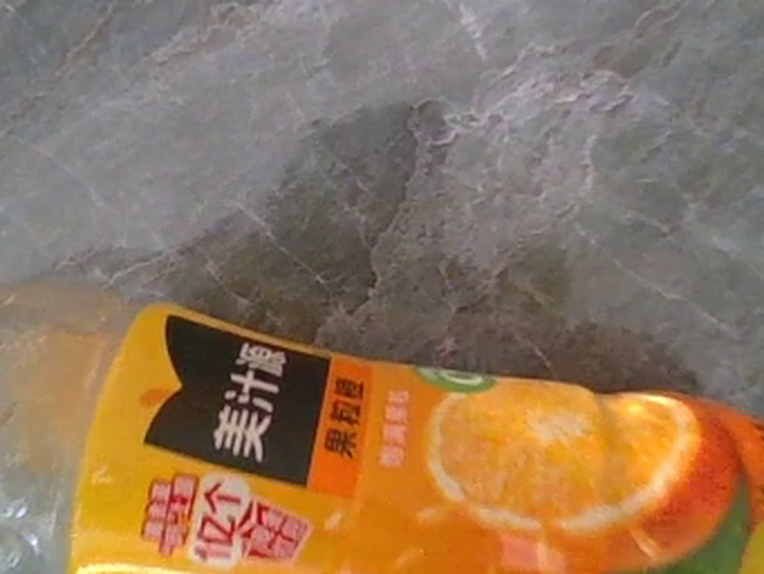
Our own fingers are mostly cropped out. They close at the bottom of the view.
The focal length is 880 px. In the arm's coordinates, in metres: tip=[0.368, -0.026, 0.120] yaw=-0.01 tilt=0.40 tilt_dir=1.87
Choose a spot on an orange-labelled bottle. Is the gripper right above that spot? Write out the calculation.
Orange-labelled bottle: at (337, 528)
Spot straight below the gripper: (346, 415)
Error right in the image ≈ -0.001 m
Error up in the image ≈ -0.015 m
Image right, in the arm's axes = (cos(yaw), sin(yaw)) = (cos(-0.01), sin(-0.01)) = (1.000, -0.010)
Image up, in the arm's axes = (-sin(yaw), cos(yaw)) = (0.010, 1.000)
Move = error right × image right + error up × image up = -0.001 × (1.000, -0.010) + (-0.015) × (0.010, 1.000) = (-0.001, -0.015) m
New position = tip + move = (0.368, -0.026) + (-0.001, -0.015) = (0.367, -0.041) m
Distance to move = √((-0.001)² + (-0.015)²) = 0.015 m
Lined up (within 0.02 m)? 0.015 < 0.02, so yes
